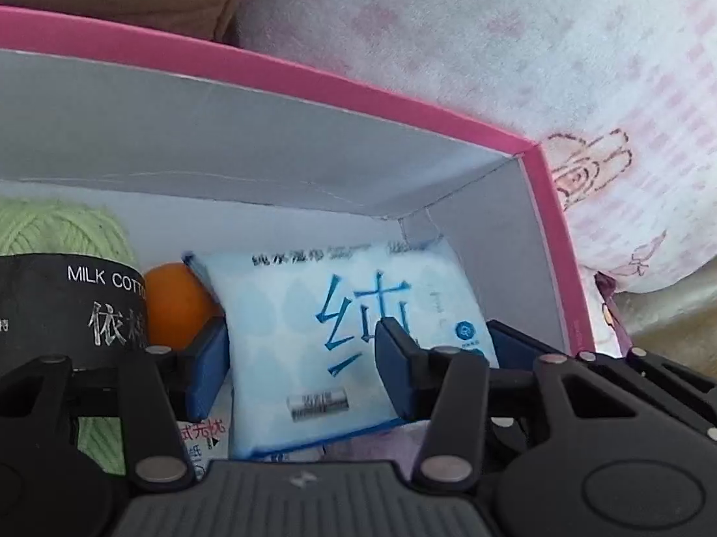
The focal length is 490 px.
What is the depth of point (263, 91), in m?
0.158
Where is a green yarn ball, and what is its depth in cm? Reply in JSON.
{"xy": [29, 243], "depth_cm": 12.5}
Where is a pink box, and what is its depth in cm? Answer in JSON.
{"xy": [192, 51], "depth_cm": 13.5}
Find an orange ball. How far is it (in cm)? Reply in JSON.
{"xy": [176, 305], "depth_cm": 17.5}
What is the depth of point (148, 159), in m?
0.192
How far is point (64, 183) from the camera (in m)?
0.200
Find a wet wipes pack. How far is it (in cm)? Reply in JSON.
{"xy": [348, 334], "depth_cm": 15.1}
